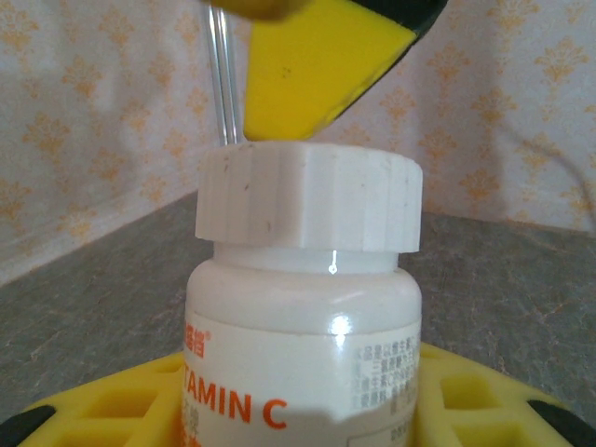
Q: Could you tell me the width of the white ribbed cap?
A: That'd be about 0.014 m.
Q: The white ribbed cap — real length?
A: About 0.038 m.
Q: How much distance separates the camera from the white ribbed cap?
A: Its depth is about 0.051 m.
